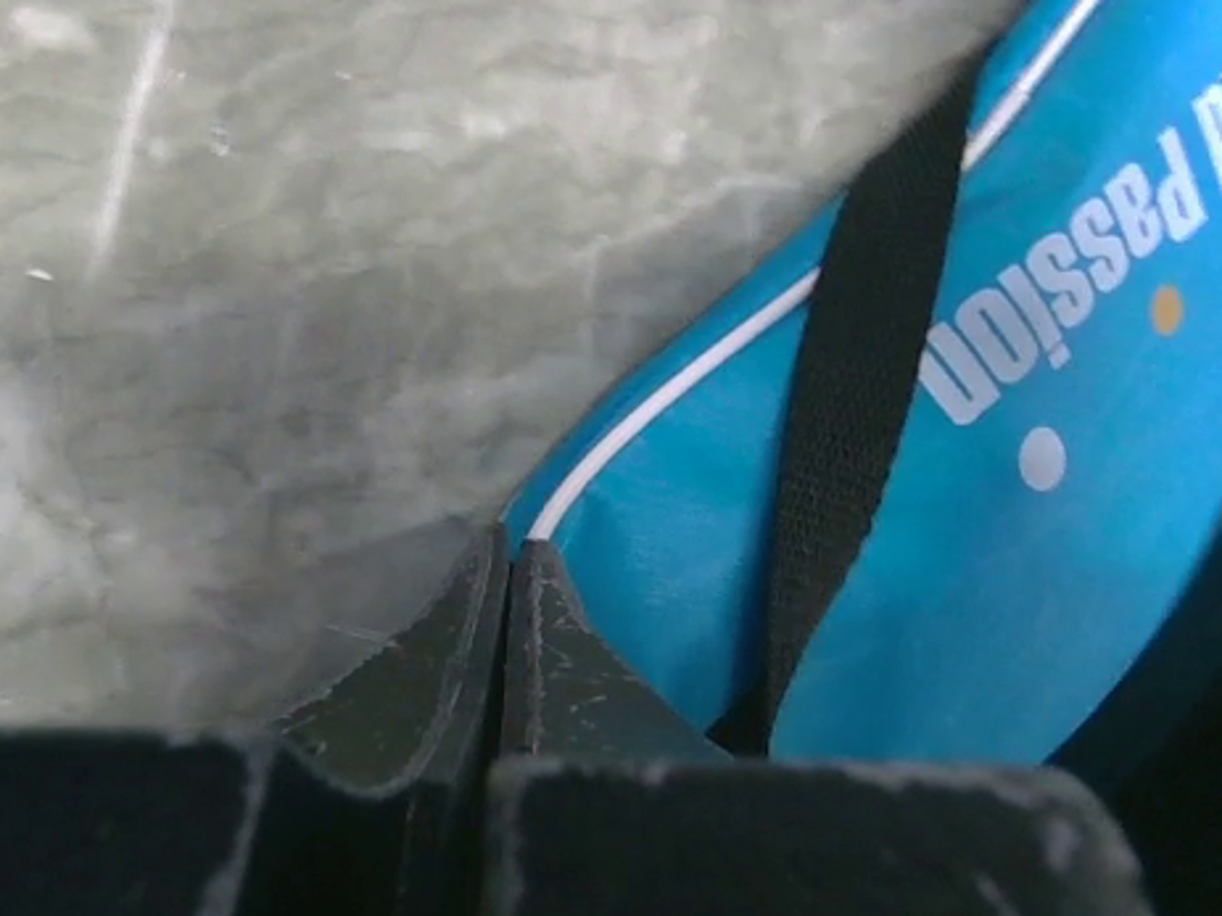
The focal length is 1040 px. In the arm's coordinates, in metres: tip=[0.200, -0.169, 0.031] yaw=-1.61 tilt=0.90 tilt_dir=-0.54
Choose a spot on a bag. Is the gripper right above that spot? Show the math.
Bag: at (1093, 452)
Where the gripper would land: (461, 530)
Gap right in the picture: about 0.115 m
Gap up in the picture: about 0.010 m
Picture right, in the arm's axes = (cos(yaw), sin(yaw)) = (cos(-1.61), sin(-1.61)) = (-0.039, -0.999)
Picture up, in the arm's axes = (-sin(yaw), cos(yaw)) = (0.999, -0.039)
Move = gap right * picture right + gap up * picture up = 0.115 * (-0.039, -0.999) + 0.010 * (0.999, -0.039) = (0.006, -0.115) m
Goal = tip + move = (0.200, -0.169) + (0.006, -0.115) = (0.206, -0.284) m
Length of the move = sqrt(0.006^2 + (-0.115)^2) = 0.115 m
Lined up (within 0.02 m)? 0.115 >= 0.02, so no
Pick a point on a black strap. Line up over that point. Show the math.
Black strap: at (861, 389)
Where the gripper would land: (461, 530)
Gap right in the picture: about 0.063 m
Gap up in the picture: about 0.022 m
Picture right, in the arm's axes = (cos(yaw), sin(yaw)) = (cos(-1.61), sin(-1.61)) = (-0.039, -0.999)
Picture up, in the arm's axes = (-sin(yaw), cos(yaw)) = (0.999, -0.039)
Move = gap right * picture right + gap up * picture up = 0.063 * (-0.039, -0.999) + 0.022 * (0.999, -0.039) = (0.020, -0.064) m
Goal = tip + move = (0.200, -0.169) + (0.020, -0.064) = (0.220, -0.233) m
Length of the move = sqrt(0.020^2 + (-0.064)^2) = 0.067 m
Lined up to begin with (within 0.02 m)? 0.067 >= 0.02, so no
